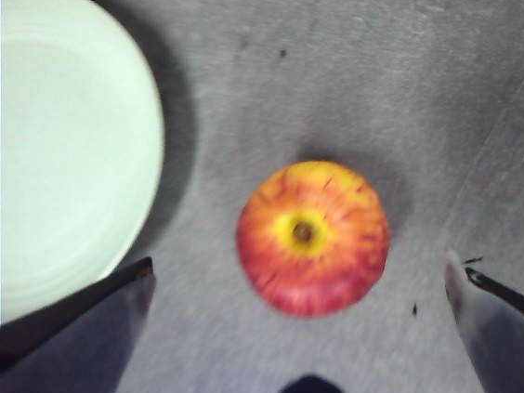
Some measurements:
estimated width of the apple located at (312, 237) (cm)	7
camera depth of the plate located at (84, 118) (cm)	25
